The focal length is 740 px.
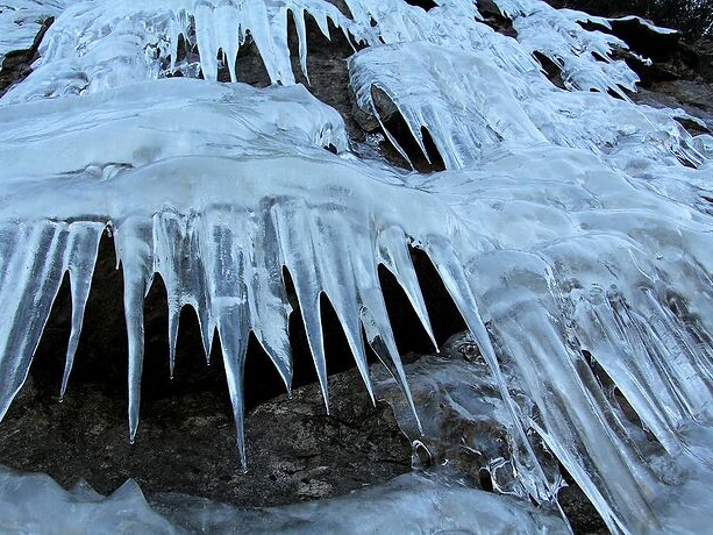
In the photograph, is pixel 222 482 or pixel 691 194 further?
pixel 691 194

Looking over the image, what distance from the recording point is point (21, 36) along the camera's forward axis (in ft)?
14.3

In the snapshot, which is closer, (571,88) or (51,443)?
(51,443)

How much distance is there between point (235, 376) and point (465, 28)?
3.59m

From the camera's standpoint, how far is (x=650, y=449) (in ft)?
4.81

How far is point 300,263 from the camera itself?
1374 millimetres

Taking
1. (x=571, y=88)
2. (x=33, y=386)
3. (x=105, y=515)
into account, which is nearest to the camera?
(x=105, y=515)

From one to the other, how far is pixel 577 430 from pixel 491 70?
226cm

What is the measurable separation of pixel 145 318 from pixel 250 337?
23 centimetres

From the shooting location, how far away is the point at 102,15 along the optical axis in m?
3.26

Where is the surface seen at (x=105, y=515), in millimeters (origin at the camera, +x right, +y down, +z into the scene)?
(-371, 367, 1090)

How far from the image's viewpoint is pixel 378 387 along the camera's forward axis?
1.65 m

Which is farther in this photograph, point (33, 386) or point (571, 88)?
point (571, 88)

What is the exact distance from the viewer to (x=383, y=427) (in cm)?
156

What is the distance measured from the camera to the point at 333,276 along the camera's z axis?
4.49ft

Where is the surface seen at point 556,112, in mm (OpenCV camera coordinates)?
(953, -740, 3571)

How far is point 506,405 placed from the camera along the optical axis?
1.46 metres

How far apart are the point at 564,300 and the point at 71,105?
1.28m

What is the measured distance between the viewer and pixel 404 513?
1.20 m

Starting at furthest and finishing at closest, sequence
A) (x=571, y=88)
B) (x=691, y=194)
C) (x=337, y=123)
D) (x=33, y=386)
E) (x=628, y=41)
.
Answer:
(x=628, y=41), (x=571, y=88), (x=691, y=194), (x=337, y=123), (x=33, y=386)

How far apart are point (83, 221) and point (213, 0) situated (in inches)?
82.7

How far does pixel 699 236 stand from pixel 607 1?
23.3 feet

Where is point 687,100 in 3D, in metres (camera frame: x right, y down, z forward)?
(2.16, -1.09, 4.91)
